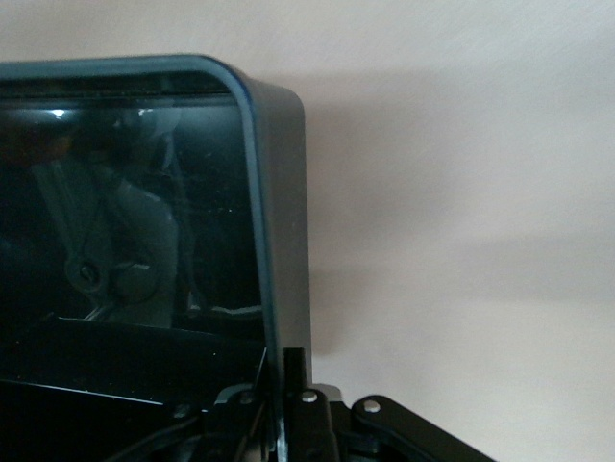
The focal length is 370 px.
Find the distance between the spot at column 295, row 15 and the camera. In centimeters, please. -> ~18.2 centimeters.
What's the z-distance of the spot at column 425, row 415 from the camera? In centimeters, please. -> ~25.9 centimeters.
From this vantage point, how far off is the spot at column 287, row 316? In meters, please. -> ~0.132 meters.
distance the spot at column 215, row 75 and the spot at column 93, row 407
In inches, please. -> ~8.2 inches.
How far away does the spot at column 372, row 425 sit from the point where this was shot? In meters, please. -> ~0.101 meters.
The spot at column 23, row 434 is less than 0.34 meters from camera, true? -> Yes.
